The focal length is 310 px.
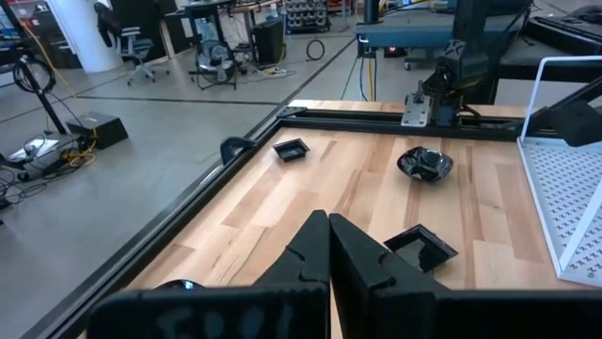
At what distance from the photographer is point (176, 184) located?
7.370 ft

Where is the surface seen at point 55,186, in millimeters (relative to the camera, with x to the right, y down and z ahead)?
(-1990, 117, 2412)

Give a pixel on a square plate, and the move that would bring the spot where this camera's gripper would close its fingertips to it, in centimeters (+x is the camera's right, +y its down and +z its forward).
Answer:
(419, 247), offset (13.3, 7.3, 26.5)

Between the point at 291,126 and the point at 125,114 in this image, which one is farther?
the point at 125,114

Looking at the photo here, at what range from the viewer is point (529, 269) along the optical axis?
0.341 m

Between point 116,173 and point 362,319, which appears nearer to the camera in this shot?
point 362,319

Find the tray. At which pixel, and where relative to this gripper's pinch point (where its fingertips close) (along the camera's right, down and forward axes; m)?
[564, 203], offset (0.352, 0.025, 0.308)

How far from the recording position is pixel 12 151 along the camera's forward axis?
2.818m

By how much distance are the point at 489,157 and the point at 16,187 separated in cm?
330.0

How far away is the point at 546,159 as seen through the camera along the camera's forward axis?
0.505 m

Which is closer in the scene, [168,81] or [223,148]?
[223,148]

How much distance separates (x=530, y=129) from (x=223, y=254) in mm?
578

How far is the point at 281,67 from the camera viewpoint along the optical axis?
4.504m

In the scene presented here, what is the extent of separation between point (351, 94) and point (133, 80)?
3643 millimetres

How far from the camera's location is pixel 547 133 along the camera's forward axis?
551mm

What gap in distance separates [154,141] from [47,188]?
2.973ft

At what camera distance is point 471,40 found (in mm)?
512

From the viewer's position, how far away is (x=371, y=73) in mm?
1186

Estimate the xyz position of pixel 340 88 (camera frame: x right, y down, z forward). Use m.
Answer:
(0.419, -0.955, 3.496)
